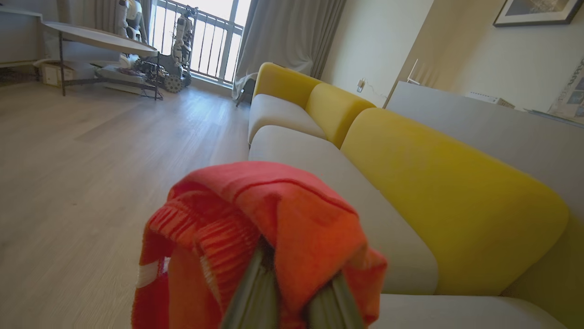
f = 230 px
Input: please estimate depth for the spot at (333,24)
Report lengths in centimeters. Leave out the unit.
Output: 320.0
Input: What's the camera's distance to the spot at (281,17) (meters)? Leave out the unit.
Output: 3.102
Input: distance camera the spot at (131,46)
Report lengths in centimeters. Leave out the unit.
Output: 176.7
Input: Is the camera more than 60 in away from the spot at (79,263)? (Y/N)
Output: N
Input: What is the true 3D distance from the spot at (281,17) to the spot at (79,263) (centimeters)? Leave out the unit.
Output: 340.7
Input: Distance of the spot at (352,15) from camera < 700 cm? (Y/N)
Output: Y
